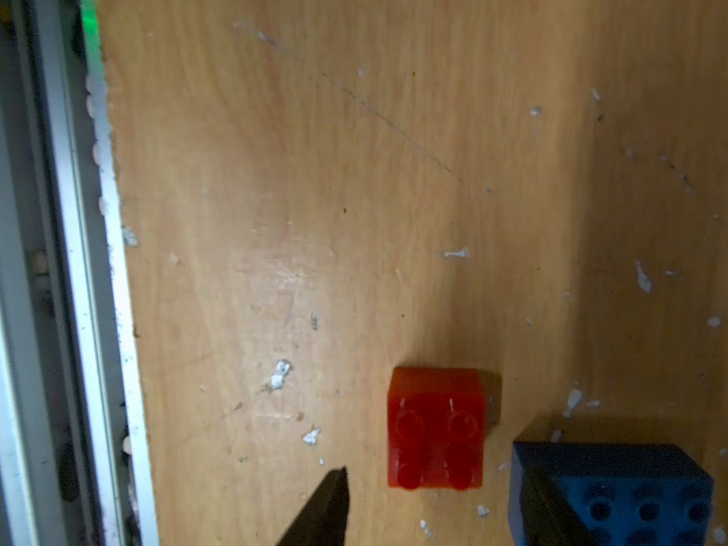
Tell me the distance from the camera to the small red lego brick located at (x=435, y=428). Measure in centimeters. 11.2
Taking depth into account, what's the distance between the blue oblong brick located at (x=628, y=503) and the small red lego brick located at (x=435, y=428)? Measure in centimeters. 7.0
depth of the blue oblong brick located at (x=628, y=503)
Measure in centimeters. 10.5
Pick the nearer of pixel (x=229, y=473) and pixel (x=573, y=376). pixel (x=573, y=376)
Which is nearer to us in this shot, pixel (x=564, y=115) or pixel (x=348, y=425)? pixel (x=564, y=115)
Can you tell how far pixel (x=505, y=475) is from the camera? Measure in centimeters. 12.9
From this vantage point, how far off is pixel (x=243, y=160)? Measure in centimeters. 13.1
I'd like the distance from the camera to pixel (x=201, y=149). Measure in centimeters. 13.3
